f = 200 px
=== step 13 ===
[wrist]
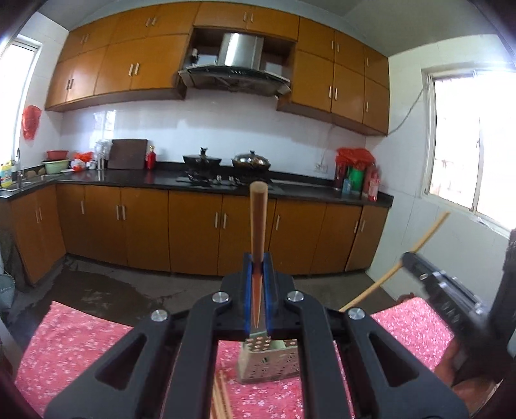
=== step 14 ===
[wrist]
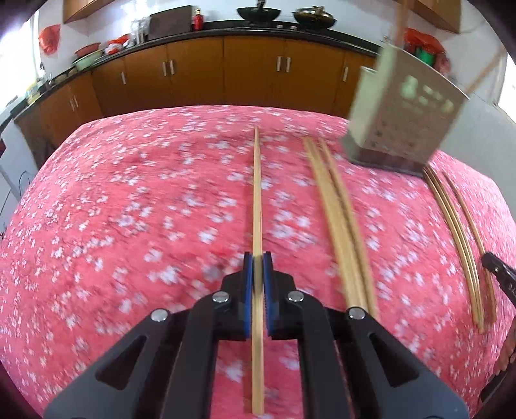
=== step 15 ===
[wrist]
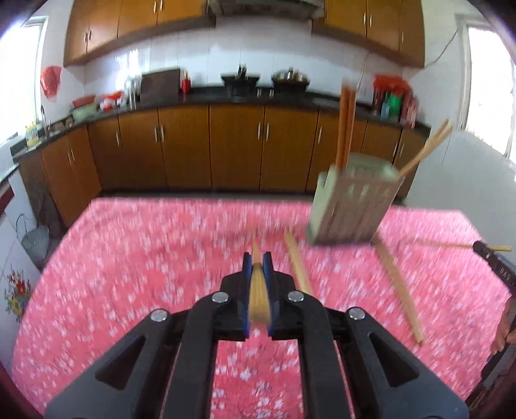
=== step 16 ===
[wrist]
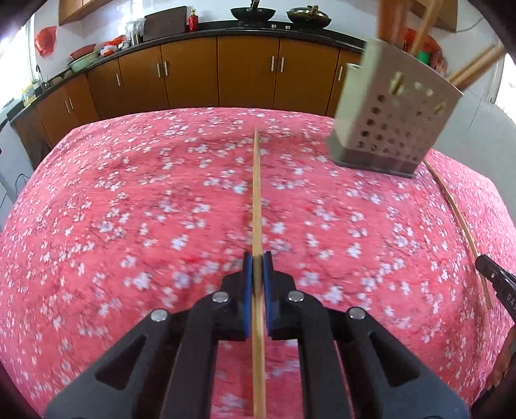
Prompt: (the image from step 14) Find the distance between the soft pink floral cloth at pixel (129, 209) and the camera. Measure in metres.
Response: 0.15 metres.

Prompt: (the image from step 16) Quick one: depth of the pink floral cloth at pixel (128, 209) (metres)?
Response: 0.15 metres.

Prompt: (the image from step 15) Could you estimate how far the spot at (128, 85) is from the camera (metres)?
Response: 1.37 metres.

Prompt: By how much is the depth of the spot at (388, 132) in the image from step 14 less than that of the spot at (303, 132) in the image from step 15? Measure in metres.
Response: 1.17 metres.

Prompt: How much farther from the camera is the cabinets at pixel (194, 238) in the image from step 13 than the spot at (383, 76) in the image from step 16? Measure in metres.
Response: 1.29 metres.

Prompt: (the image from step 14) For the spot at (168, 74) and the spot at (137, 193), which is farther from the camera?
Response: The spot at (168, 74).

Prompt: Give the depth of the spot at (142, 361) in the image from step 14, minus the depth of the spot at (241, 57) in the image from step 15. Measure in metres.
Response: -1.39 metres.

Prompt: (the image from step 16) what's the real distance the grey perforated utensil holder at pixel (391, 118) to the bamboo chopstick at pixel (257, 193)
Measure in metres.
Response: 0.16 metres.

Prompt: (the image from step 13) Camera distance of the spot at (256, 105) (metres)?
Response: 1.74 metres.

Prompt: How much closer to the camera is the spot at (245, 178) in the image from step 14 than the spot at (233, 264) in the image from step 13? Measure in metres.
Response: 1.35 metres.

